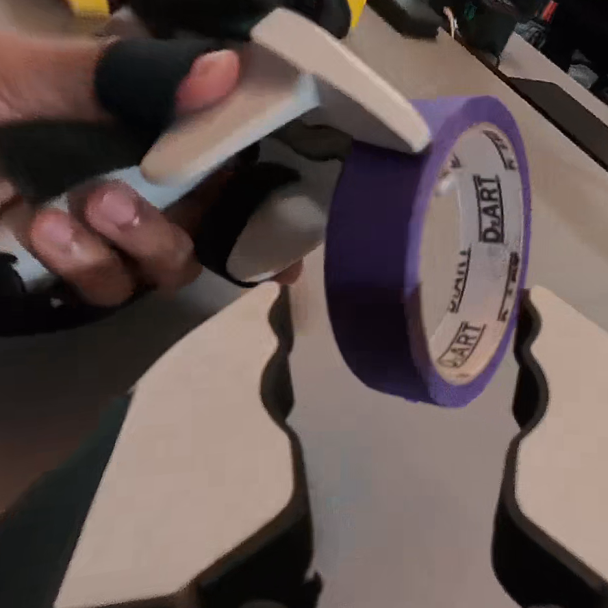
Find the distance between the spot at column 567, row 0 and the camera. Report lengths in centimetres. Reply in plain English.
Looking through the camera, the spot at column 567, row 0 is about 181.2 centimetres away.

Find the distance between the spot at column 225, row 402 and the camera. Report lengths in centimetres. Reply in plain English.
Looking through the camera, the spot at column 225, row 402 is about 9.4 centimetres away.

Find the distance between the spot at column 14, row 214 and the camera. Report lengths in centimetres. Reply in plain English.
Looking through the camera, the spot at column 14, row 214 is about 19.2 centimetres away.

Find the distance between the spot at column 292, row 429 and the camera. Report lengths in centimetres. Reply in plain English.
Looking through the camera, the spot at column 292, row 429 is about 22.2 centimetres away.

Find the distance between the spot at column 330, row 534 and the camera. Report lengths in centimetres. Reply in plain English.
Looking through the camera, the spot at column 330, row 534 is about 19.9 centimetres away.

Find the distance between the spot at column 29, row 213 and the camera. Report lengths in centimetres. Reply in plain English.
Looking through the camera, the spot at column 29, row 213 is about 18.6 centimetres away.

